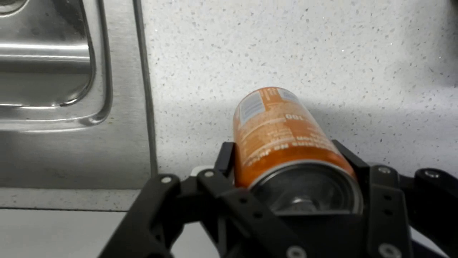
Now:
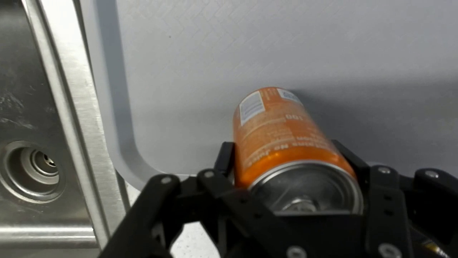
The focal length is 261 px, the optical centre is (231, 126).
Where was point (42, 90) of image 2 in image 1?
out of view
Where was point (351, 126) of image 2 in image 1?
out of view
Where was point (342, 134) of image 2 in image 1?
out of view
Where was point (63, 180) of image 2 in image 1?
out of view
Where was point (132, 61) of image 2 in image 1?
out of view
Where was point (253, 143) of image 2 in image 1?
moved
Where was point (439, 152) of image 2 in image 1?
out of view
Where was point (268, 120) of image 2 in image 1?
moved
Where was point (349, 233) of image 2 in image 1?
on the gripper
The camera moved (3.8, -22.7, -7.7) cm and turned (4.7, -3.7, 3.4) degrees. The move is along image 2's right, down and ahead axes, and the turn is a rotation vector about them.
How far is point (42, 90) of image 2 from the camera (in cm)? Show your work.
Same point in image 1: out of view, so can't triangulate
Depth ≈ 37.0 cm
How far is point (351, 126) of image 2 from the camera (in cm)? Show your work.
Same point in image 1: out of view, so can't triangulate
Depth ≈ 23.4 cm
